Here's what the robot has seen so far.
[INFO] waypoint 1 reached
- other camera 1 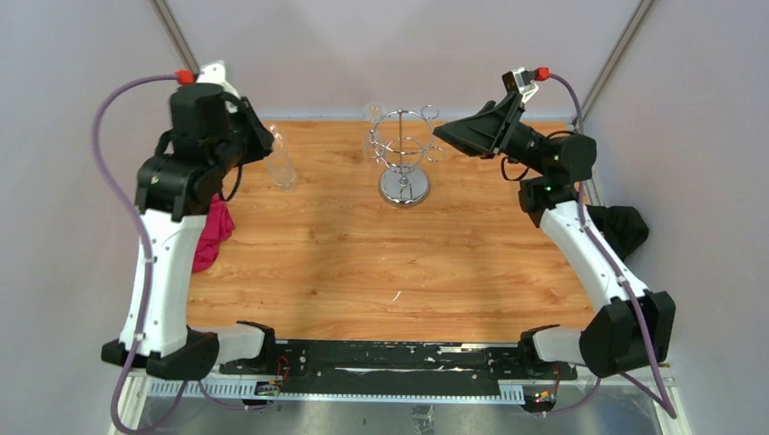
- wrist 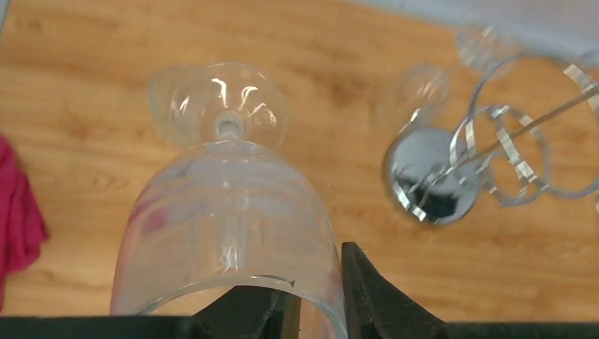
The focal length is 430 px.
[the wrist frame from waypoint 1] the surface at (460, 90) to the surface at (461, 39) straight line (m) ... 0.092
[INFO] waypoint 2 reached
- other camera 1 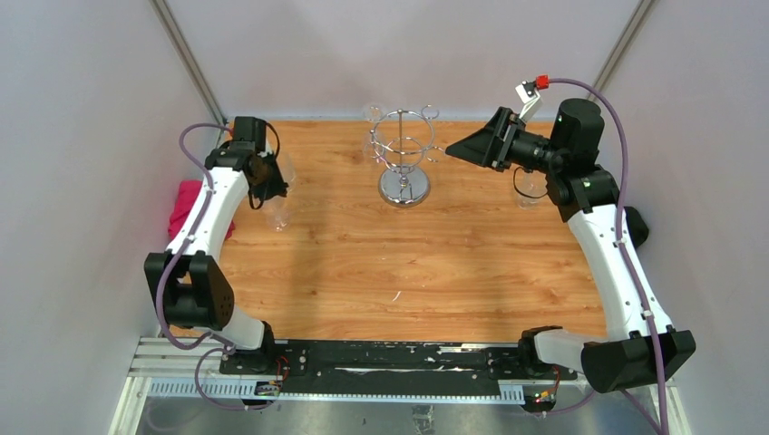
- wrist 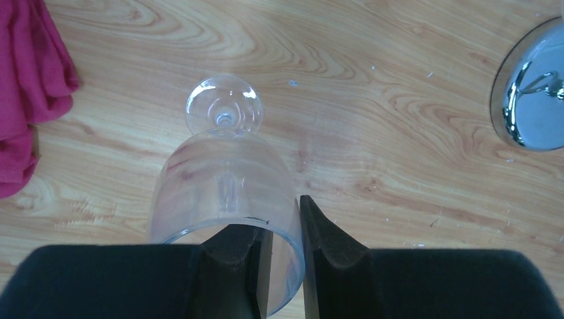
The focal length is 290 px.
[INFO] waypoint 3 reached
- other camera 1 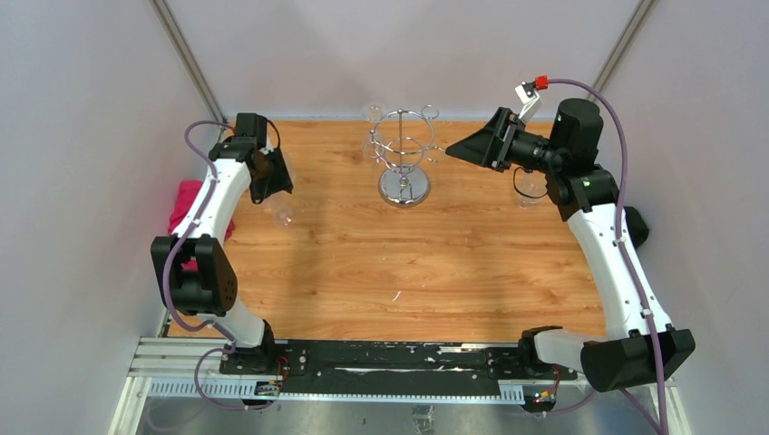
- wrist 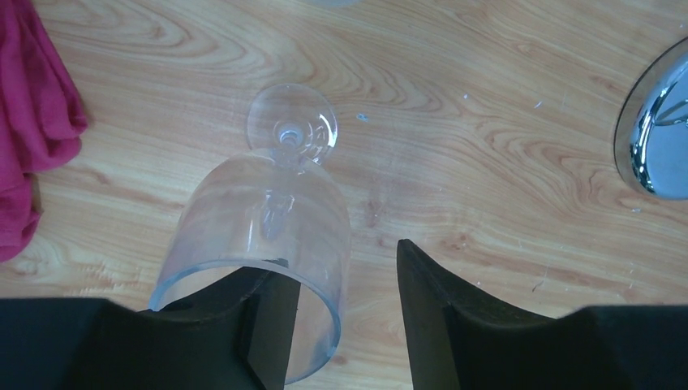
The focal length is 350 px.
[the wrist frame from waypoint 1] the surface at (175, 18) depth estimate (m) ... 0.596
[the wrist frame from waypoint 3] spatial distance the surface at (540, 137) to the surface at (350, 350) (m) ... 0.268
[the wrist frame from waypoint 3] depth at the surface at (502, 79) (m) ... 0.270
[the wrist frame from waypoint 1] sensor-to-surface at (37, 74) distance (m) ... 0.536
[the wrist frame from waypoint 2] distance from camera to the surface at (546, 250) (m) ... 0.420
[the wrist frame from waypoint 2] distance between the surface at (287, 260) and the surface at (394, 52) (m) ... 0.243
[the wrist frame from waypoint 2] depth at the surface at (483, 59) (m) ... 0.302
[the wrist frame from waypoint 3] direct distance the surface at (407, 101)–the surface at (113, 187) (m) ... 0.231
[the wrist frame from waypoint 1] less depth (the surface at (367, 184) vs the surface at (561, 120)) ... surface at (367, 184)
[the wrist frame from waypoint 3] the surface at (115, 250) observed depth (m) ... 0.279
